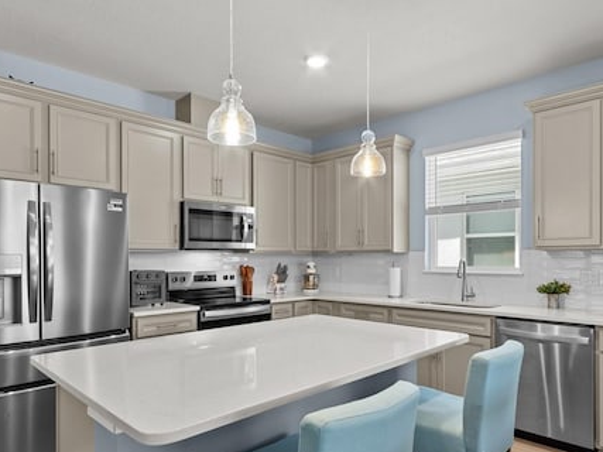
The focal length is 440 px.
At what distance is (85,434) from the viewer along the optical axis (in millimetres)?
1392

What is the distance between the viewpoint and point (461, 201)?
404 centimetres

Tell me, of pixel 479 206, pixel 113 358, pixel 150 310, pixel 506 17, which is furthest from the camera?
pixel 479 206

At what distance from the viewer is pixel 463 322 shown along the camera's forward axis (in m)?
3.26

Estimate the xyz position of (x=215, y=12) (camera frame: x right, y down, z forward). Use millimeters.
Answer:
(-508, -1258, 2687)

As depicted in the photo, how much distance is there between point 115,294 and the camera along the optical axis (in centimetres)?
294

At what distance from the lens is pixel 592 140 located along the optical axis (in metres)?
3.00

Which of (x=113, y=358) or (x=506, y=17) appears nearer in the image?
(x=113, y=358)

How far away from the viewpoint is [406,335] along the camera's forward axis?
2060 millimetres

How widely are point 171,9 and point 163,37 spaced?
1.19 feet

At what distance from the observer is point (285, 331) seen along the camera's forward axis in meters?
2.19

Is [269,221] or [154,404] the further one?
[269,221]

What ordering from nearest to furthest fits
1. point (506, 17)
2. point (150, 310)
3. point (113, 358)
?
point (113, 358) → point (506, 17) → point (150, 310)

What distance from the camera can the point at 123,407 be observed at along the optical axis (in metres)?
1.08

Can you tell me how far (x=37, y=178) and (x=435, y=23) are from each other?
2792mm

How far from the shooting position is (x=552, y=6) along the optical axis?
8.45ft

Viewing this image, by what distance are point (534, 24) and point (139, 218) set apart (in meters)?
3.08

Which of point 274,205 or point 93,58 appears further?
point 274,205

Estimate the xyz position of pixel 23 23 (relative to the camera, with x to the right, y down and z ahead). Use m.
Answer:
(-1.72, -1.24, 2.83)

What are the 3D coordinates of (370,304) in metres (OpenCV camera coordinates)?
(0.63, 0.71, 3.90)

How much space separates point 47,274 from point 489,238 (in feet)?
11.2

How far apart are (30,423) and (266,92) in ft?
9.86

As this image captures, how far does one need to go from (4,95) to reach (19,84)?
4.6 inches
